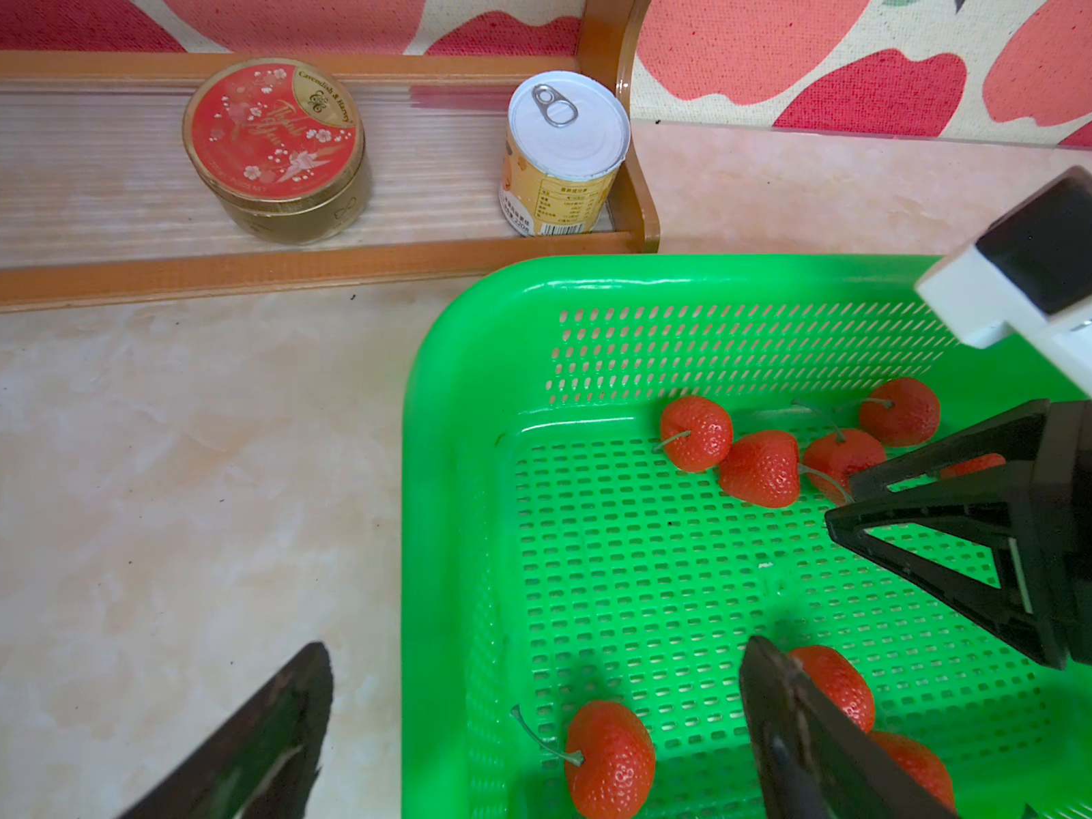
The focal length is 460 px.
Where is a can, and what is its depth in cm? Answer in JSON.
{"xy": [271, 117], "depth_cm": 27.0}
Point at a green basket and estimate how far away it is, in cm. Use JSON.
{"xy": [594, 578], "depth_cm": 23.8}
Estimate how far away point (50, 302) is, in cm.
23.5
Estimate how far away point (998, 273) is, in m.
0.135
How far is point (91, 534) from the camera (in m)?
0.220
